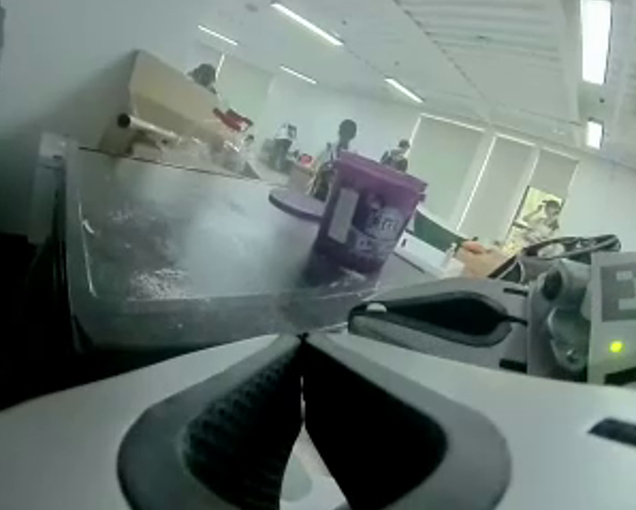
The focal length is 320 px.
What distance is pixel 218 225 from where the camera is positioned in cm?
46.2

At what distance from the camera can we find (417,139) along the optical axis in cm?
508.4

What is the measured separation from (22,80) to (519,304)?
1.66 metres

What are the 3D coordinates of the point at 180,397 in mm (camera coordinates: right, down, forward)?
(-33, 37, 76)

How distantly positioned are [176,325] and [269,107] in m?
6.48

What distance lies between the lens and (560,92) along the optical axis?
3135 mm

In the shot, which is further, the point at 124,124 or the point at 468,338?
the point at 124,124

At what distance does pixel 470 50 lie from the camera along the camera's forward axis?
3.05 metres

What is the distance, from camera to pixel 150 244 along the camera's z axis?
1.085 ft

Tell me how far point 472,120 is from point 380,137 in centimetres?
154.3

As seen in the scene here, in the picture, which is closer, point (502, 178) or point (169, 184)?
point (169, 184)

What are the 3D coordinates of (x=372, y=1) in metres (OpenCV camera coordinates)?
(0.612, -2.578, 2.652)

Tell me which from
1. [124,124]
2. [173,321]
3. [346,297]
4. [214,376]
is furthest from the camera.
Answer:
[124,124]

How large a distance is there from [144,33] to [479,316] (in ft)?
5.32

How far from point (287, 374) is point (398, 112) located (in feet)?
18.57

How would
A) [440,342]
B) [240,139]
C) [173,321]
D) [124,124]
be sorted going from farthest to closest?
[240,139]
[124,124]
[173,321]
[440,342]

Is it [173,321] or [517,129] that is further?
[517,129]

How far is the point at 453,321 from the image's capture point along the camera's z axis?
209mm

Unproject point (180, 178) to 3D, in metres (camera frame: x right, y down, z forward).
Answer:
(-0.273, -0.145, 0.591)

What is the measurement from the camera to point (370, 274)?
52.1 centimetres

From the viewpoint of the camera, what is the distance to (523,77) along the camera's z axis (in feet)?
10.50

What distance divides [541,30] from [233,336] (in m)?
3.40

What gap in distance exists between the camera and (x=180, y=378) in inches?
3.31
